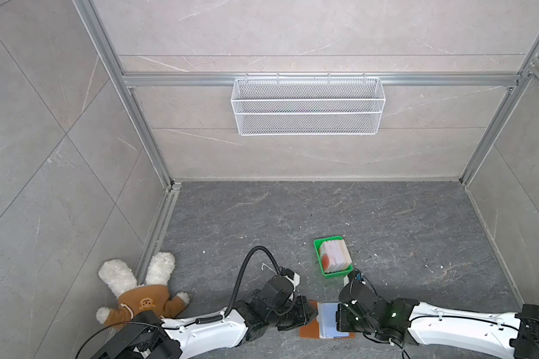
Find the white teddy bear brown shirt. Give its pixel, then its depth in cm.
(132, 297), 84.7 cm
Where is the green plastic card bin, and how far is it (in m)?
(318, 242), 1.001 m
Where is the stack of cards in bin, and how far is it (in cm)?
(334, 255), 96.2 cm
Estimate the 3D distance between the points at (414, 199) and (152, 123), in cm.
98.1
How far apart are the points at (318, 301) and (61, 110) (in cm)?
80.5
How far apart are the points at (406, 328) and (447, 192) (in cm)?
78.0
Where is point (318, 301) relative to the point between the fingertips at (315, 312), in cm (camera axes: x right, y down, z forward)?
1.1, -1.2, 5.7
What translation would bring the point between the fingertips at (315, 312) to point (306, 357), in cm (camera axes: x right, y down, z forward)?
-2.4, 10.9, -3.0
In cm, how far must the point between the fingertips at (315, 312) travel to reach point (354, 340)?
12.8
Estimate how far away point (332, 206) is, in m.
1.155
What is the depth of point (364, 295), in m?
0.648
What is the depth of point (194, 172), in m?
1.235
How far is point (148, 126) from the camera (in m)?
1.068
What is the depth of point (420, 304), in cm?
59.9
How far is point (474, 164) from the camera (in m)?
1.201
